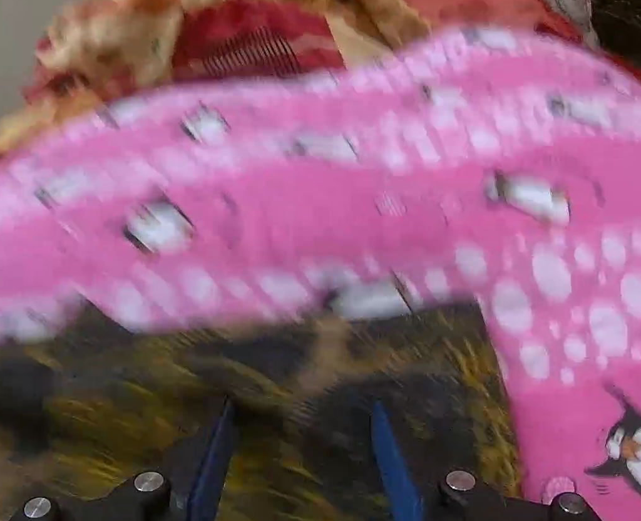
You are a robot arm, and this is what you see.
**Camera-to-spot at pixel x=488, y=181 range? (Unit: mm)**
191 mm

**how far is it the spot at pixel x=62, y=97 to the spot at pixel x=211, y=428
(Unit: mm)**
523 mm

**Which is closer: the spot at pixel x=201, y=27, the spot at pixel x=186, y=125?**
the spot at pixel x=186, y=125

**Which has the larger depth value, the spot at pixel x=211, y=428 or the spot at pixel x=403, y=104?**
the spot at pixel x=403, y=104

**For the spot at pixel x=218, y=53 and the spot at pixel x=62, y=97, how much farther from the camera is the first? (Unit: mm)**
148 mm

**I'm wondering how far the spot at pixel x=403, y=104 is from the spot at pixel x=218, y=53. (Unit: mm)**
429 mm

